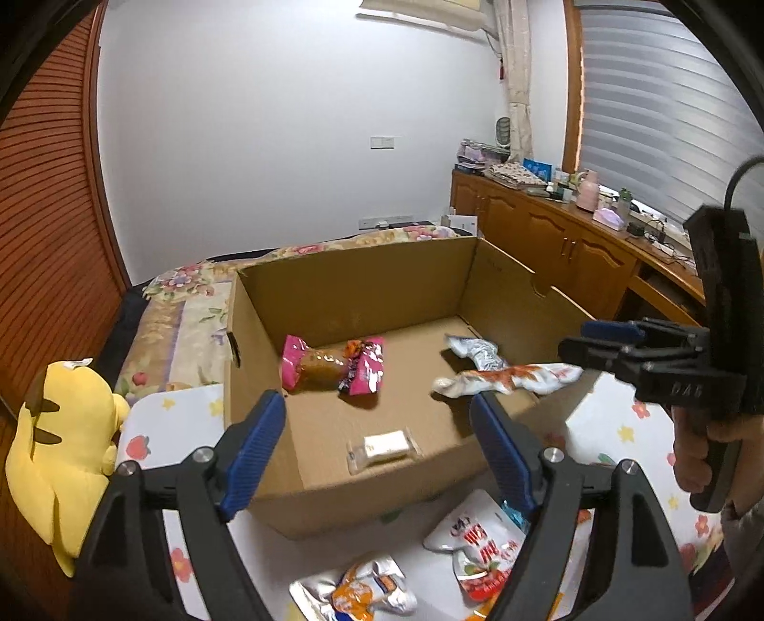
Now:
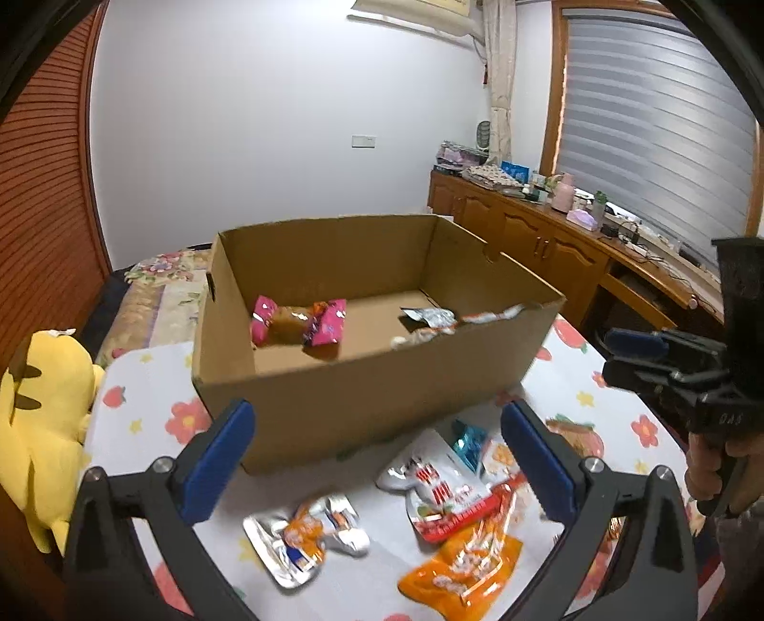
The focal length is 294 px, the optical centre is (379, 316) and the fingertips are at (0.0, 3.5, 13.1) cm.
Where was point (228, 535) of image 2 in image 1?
[274, 599]
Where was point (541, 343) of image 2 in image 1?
[592, 384]
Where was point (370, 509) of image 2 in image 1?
[417, 569]
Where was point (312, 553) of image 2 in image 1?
[360, 616]
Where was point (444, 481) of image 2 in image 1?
[492, 540]
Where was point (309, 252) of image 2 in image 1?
[340, 286]
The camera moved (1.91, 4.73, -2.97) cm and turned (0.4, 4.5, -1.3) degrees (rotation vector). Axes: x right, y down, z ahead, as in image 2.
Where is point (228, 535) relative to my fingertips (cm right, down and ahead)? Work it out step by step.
Same point in image 1: (274, 599)
Lens distortion: too large to triangulate
Depth ~ 15.2 cm
Right of the camera ~ -11.3 cm
Down from the camera ~ 16.4 cm
Offset = (right, down, depth) - fingertips = (-11.3, 16.4, 15.2) - (0.0, 3.5, 13.1) = (-11.3, 12.9, 2.1) cm
If I closed now, would that point be between the fingertips? no
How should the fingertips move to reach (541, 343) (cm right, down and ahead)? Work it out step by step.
Same point in image 1: (592, 384)
Lens distortion: too large to triangulate
Depth ~ 26.7 cm
Right of the camera ~ 16.6 cm
Down from the camera ~ 2.8 cm
Offset = (right, down, depth) - fingertips = (16.6, 2.8, 26.7) - (0.0, 3.5, 13.1) = (16.6, -0.7, 13.6) cm
If I closed now, would that point be between the fingertips? no
